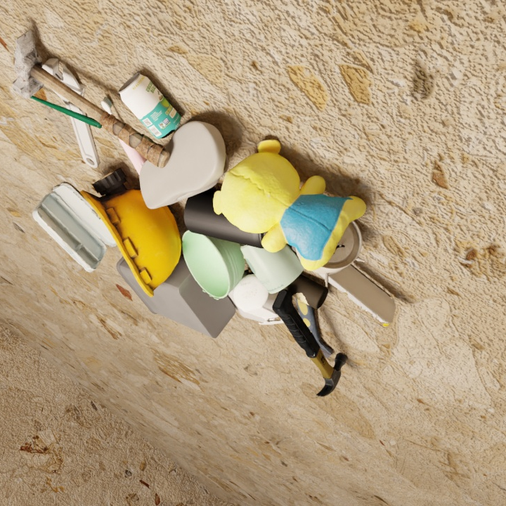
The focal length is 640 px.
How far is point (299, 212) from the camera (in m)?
0.944
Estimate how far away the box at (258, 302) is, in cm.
133.3
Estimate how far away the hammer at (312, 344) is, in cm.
132.1
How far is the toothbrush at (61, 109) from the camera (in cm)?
118.0
